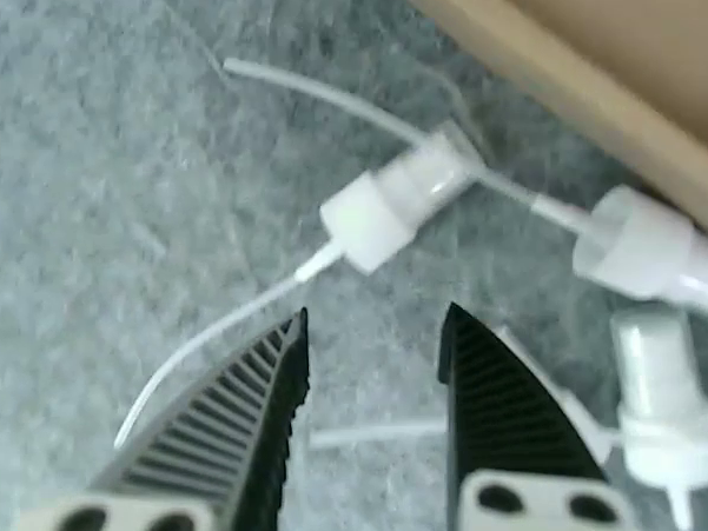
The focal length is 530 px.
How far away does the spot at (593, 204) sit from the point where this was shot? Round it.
Maybe 15 cm.
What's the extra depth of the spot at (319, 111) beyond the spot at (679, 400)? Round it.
2 cm farther.
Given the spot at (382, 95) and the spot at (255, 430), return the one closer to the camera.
That's the spot at (255, 430).
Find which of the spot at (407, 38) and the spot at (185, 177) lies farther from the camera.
Probably the spot at (185, 177).
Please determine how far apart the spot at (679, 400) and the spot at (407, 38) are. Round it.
That's roughly 12 cm.
